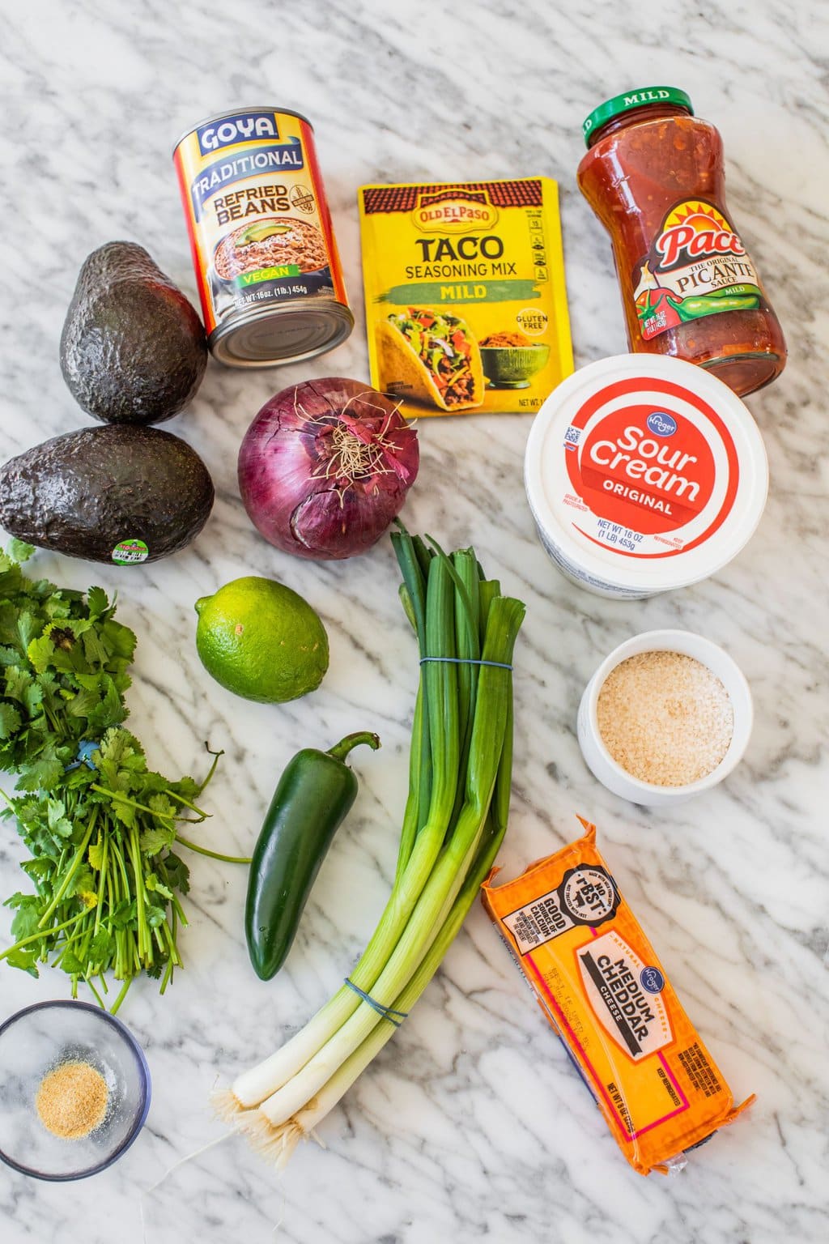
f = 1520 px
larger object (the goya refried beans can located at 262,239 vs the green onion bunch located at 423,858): the green onion bunch
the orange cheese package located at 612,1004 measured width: 0.059 m
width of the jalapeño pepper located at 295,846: 0.034 m
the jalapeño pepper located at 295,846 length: 0.126 m
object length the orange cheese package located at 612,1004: 0.158 m
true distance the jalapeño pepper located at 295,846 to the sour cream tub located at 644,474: 0.252 m
